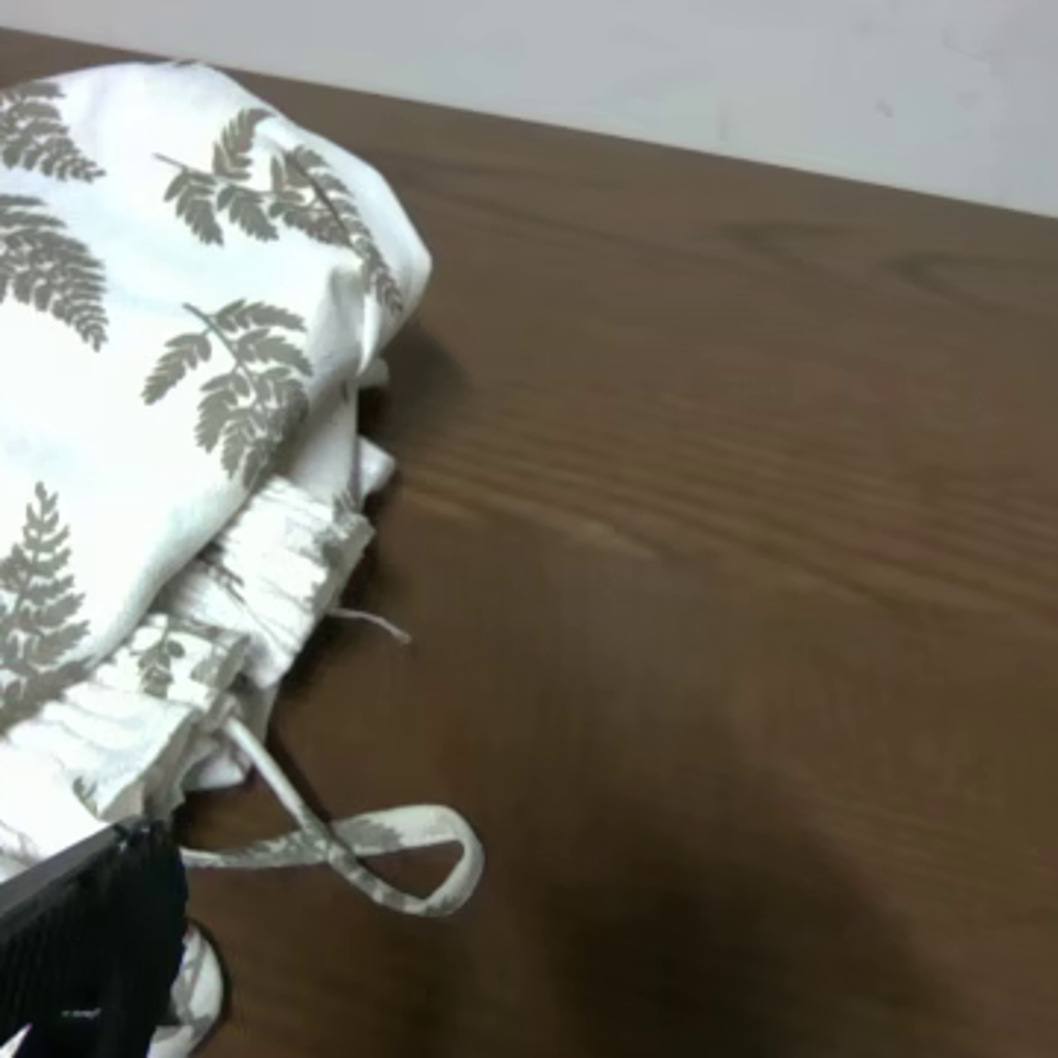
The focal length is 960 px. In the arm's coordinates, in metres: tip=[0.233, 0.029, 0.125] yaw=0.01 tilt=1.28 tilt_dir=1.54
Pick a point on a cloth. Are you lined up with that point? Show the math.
Cloth: pixel (30, 304)
Spot straight below the gripper: below the picture
Gap right in the picture ~ -0.146 m
Gap up in the picture ~ 0.169 m
Picture right, in the arm's axes = (cos(yaw), sin(yaw)) = (cos(0.01), sin(0.01)) = (1.000, 0.010)
Picture up, in the arm's axes = (-sin(yaw), cos(yaw)) = (-0.010, 1.000)
Move = gap right * picture right + gap up * picture up = -0.146 * (1.000, 0.010) + 0.169 * (-0.010, 1.000) = (-0.148, 0.168) m
Goal = tip + move = (0.233, 0.029) + (-0.148, 0.168) = (0.085, 0.197) m
Distance to move = sqrt((-0.148)**2 + 0.168**2) = 0.224 m
Lined up (within 0.02 m)? 0.224 >= 0.02, so no
